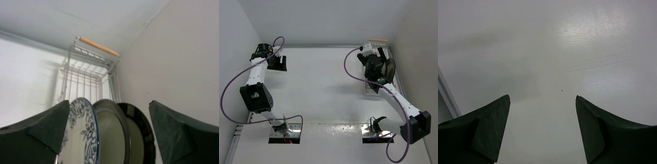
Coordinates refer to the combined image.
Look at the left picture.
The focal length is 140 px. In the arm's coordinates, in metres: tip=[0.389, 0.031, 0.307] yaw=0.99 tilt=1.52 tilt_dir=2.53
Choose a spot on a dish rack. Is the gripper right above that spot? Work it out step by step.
Dish rack: pixel (84, 78)
Going straight down, the gripper lands at: (47, 152)
Error right in the image ≈ 0.068 m
Error up in the image ≈ 0.288 m
Image right, in the arm's axes = (cos(yaw), sin(yaw)) = (cos(0.99), sin(0.99)) = (0.549, 0.836)
Image up, in the arm's axes = (-sin(yaw), cos(yaw)) = (-0.836, 0.549)
Move = error right × image right + error up × image up = 0.068 × (0.549, 0.836) + 0.288 × (-0.836, 0.549) = (-0.203, 0.215) m
New position = tip + move = (0.389, 0.031) + (-0.203, 0.215) = (0.186, 0.246) m
Length of the move = √((-0.203)² + 0.215²) = 0.296 m
Lined up (within 0.02 m)? 0.296 ≥ 0.02, so no
